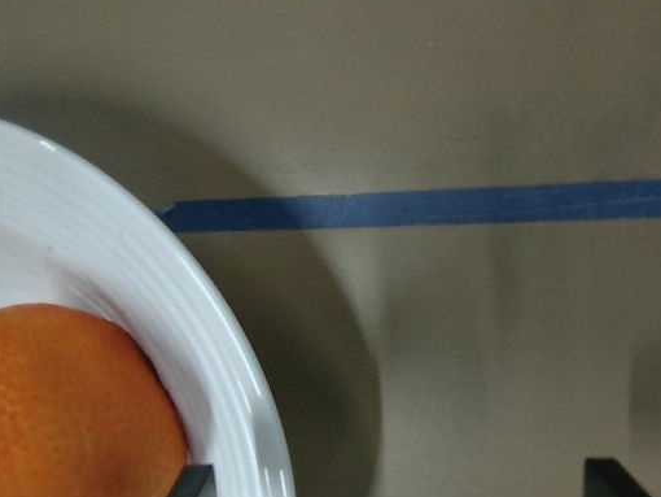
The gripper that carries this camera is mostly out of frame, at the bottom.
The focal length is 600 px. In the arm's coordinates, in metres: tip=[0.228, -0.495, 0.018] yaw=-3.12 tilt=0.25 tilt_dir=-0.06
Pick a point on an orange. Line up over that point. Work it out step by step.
Orange: pixel (61, 445)
Where the gripper would land: (408, 441)
Gap right in the picture ~ -0.073 m
Gap up in the picture ~ 0.017 m
Picture right, in the arm's axes = (cos(yaw), sin(yaw)) = (cos(-3.12), sin(-3.12)) = (-1.000, -0.022)
Picture up, in the arm's axes = (-sin(yaw), cos(yaw)) = (0.022, -1.000)
Move = gap right * picture right + gap up * picture up = -0.073 * (-1.000, -0.022) + 0.017 * (0.022, -1.000) = (0.073, -0.015) m
Target = tip + move = (0.228, -0.495) + (0.073, -0.015) = (0.301, -0.510) m
Length of the move = sqrt(0.073**2 + (-0.015)**2) = 0.075 m
Already lined up (within 0.02 m)? 0.075 >= 0.02, so no
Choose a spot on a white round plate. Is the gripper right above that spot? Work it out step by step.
White round plate: pixel (35, 227)
Where the gripper would land: (408, 441)
Gap right in the picture ~ -0.100 m
Gap up in the picture ~ 0.067 m
Picture right, in the arm's axes = (cos(yaw), sin(yaw)) = (cos(-3.12), sin(-3.12)) = (-1.000, -0.022)
Picture up, in the arm's axes = (-sin(yaw), cos(yaw)) = (0.022, -1.000)
Move = gap right * picture right + gap up * picture up = -0.100 * (-1.000, -0.022) + 0.067 * (0.022, -1.000) = (0.101, -0.065) m
Target = tip + move = (0.228, -0.495) + (0.101, -0.065) = (0.329, -0.560) m
Length of the move = sqrt(0.101**2 + (-0.065)**2) = 0.120 m
Lined up (within 0.02 m)? 0.120 >= 0.02, so no
